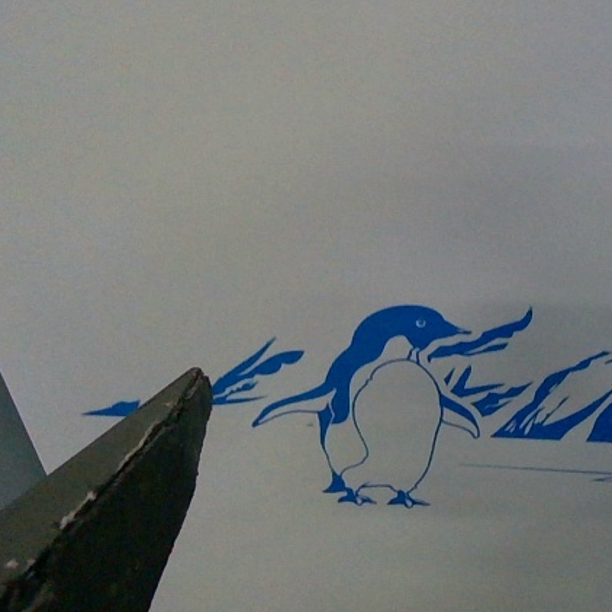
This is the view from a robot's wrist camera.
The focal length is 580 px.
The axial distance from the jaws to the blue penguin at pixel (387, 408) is 4.8 inches.
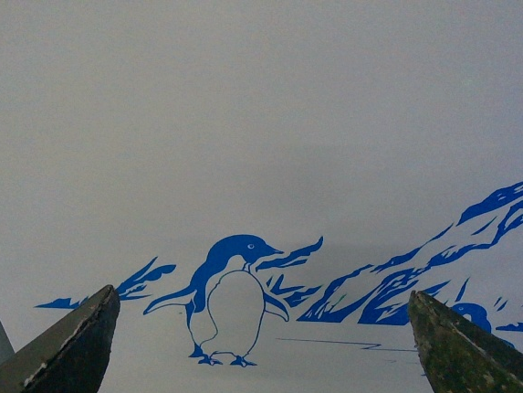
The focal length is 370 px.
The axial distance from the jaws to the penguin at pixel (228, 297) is 4.8 inches.
